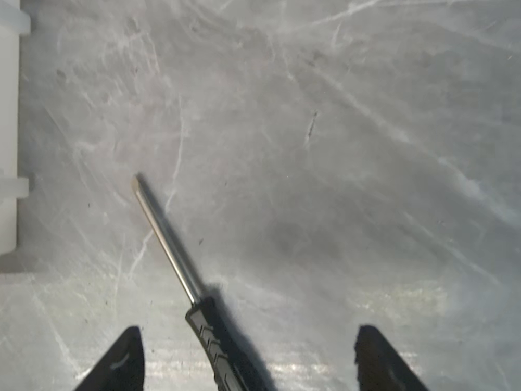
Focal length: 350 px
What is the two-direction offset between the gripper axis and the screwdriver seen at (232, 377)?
8 mm left, 77 mm down
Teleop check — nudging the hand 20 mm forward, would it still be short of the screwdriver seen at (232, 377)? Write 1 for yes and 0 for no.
1
